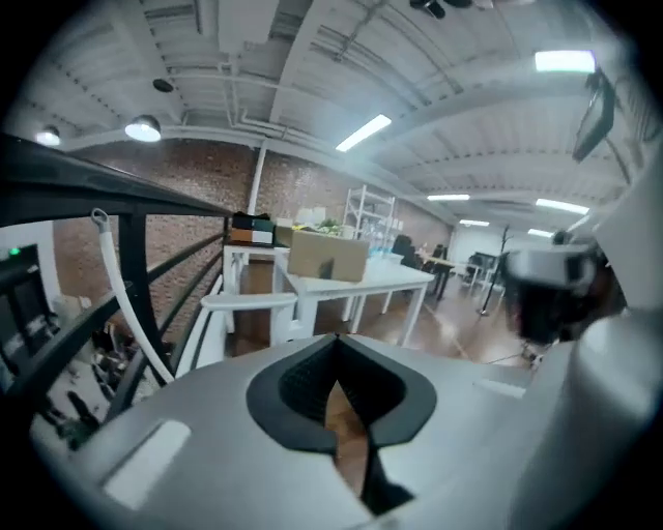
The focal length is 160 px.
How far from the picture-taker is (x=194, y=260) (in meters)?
1.83

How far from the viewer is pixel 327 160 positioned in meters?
2.56

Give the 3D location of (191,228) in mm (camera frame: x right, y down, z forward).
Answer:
(-2007, -530, 1747)

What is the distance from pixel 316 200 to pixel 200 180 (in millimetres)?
1936

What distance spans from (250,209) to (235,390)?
2656 mm

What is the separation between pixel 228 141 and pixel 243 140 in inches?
9.59

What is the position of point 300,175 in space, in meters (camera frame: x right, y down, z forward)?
(-0.547, -1.581, 2.490)

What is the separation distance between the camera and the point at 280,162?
2259 mm

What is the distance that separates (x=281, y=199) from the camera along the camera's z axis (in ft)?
8.01

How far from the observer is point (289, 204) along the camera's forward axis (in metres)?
2.54

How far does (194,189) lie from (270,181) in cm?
119.1

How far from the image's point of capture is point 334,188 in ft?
9.37

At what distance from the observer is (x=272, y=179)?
2290mm

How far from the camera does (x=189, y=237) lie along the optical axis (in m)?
1.76

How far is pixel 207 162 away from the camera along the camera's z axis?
5.576 feet

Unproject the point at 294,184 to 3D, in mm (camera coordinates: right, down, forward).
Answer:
(-646, -1396, 2482)

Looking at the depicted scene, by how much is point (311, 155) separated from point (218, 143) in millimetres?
1547

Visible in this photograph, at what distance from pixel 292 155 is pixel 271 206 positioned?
0.96 m
